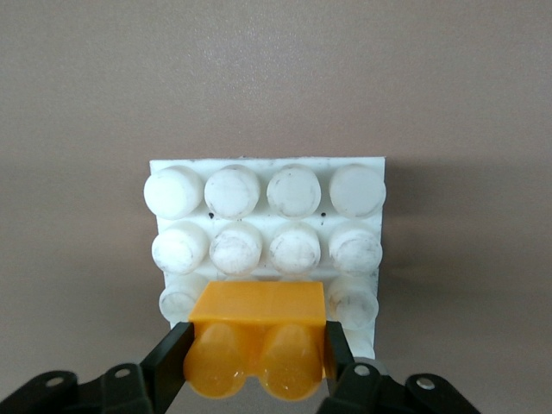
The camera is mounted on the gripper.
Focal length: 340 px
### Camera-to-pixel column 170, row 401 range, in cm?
12.7 centimeters

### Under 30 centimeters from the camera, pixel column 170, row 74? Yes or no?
Yes

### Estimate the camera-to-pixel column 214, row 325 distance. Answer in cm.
15.2 centimeters

